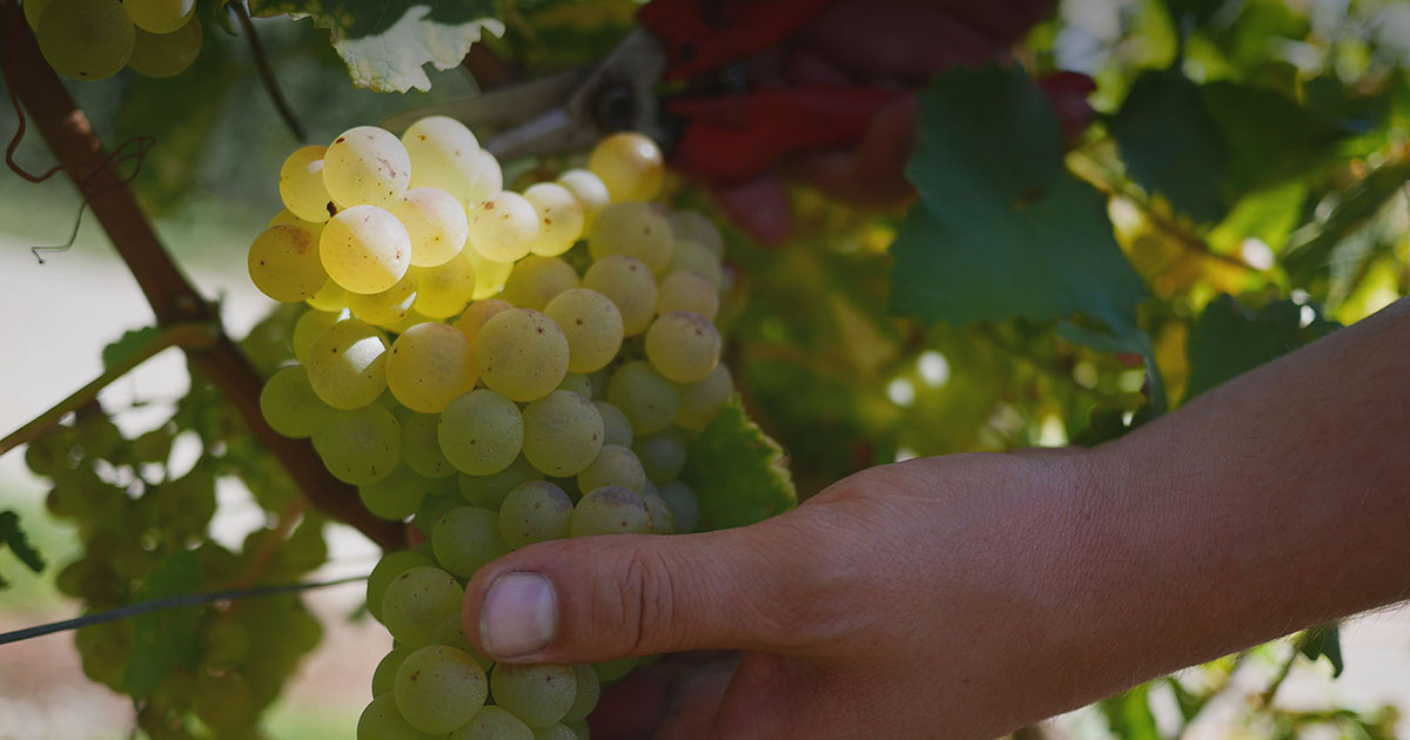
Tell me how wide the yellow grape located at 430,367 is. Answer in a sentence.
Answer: I'd estimate 1.4 centimetres.
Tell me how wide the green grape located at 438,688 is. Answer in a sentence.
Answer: I'd estimate 1.4 centimetres.
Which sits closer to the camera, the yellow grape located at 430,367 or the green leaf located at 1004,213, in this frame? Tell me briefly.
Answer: The yellow grape.
